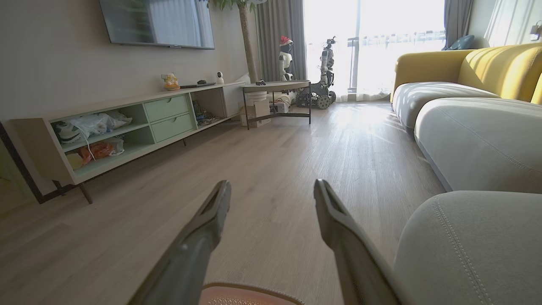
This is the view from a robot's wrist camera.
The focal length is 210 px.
In this image, the depth of the spot at pixel (386, 26) is roughly 10 feet.
Checking the spot at pixel (396, 166) against the spot at pixel (78, 227), the farther from the camera turns out to be the spot at pixel (396, 166).
Along the camera's viewing axis, the spot at pixel (329, 167) is 4 feet out.
